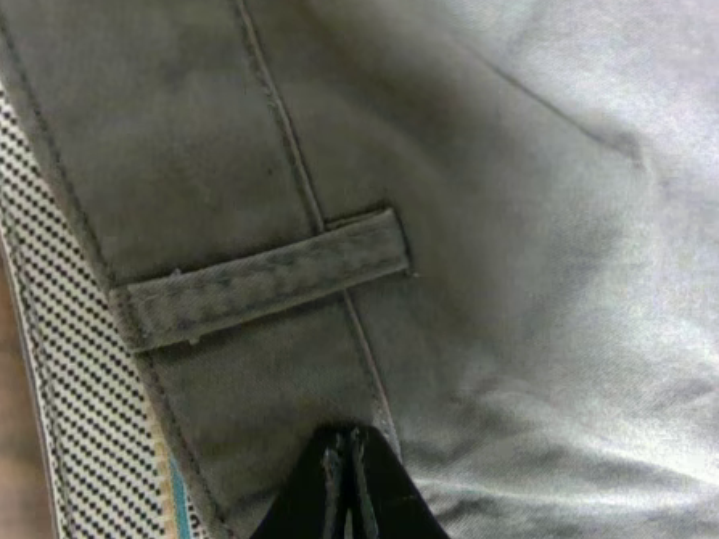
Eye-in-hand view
The spot at pixel (110,382) sits 0.086 m from the camera.
The depth of the spot at pixel (65,393) is 0.085 m.
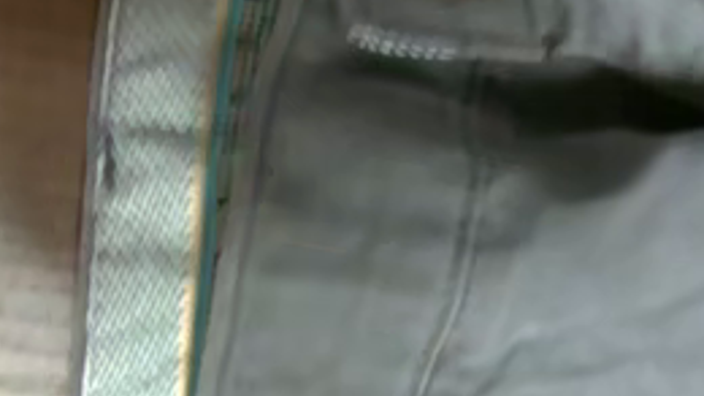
The spot at pixel (31,174) sits 0.158 m from the camera.
The depth of the spot at pixel (334,115) is 0.168 m.
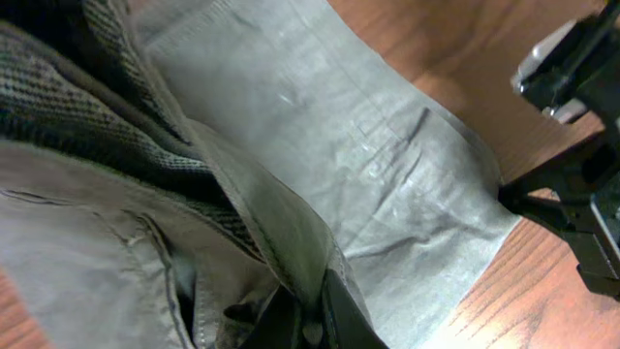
The spot at pixel (392,20) sits 0.262 m from the camera.
The depth of the spot at pixel (492,237) is 0.243 m.
